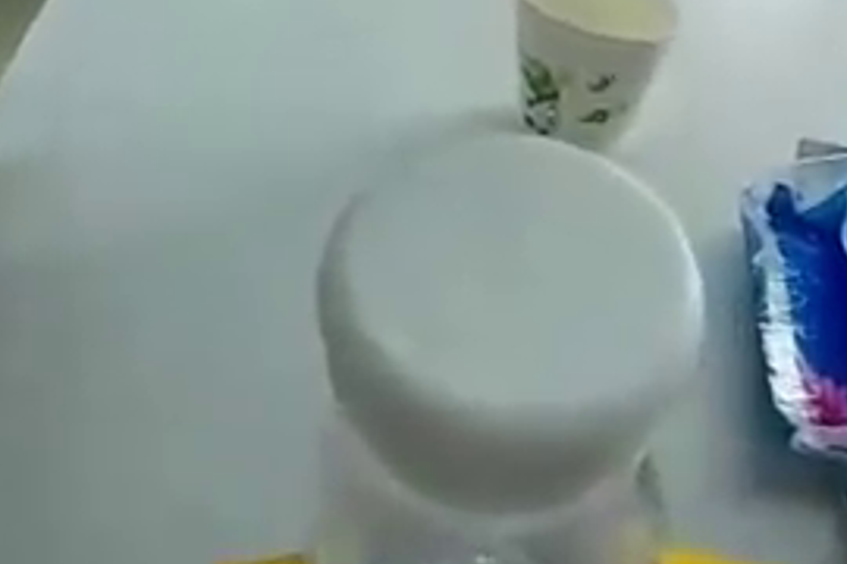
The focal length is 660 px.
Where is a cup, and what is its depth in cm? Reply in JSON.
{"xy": [585, 86], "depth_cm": 26.8}
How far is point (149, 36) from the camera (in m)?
0.364
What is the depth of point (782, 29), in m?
0.423
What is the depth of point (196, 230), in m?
0.273
